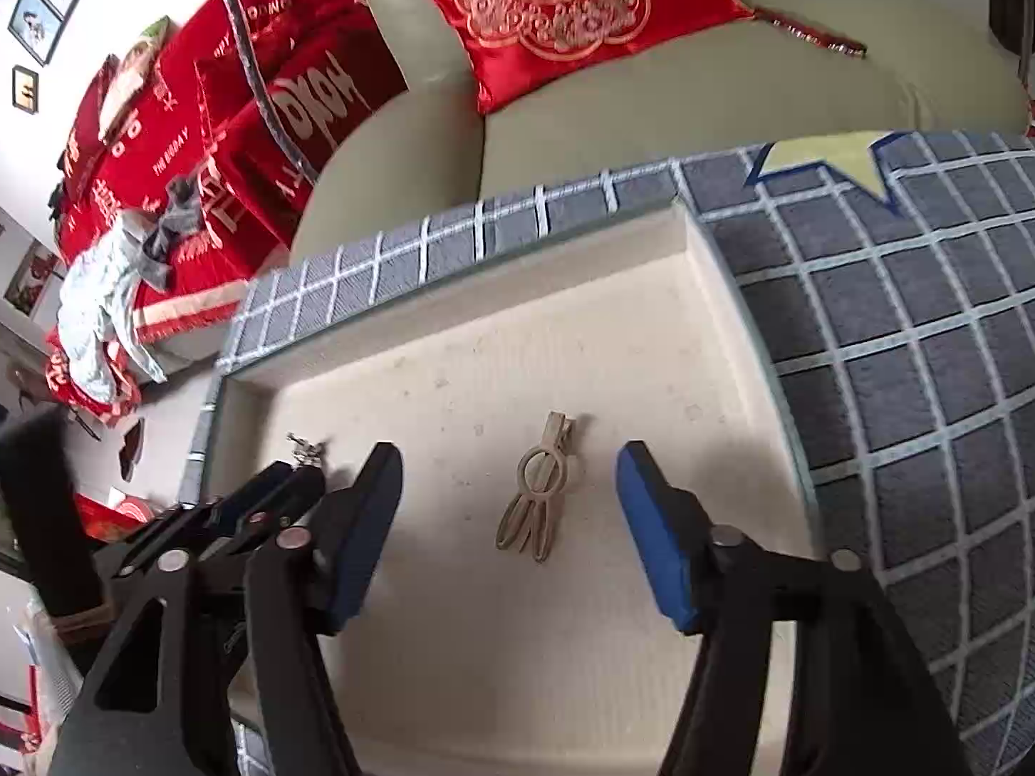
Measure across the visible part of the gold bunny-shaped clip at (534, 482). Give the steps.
True span ≈ 1.9 cm
Edge pixels: (516, 477), (564, 492)
Apparent span = √((564 - 516)² + (492 - 477)²) = 50 px
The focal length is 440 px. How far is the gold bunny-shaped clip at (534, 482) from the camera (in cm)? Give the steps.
Distance = focal length × true span / apparent span = 440 × 1.9 / 50 = 16.7 cm
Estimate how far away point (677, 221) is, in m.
0.165
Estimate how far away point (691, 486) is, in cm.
13.6
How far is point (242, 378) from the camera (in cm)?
25.0
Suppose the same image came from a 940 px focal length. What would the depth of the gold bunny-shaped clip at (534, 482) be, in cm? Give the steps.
Distance = focal length × true span / apparent span = 940 × 1.9 / 50 = 35.7 cm
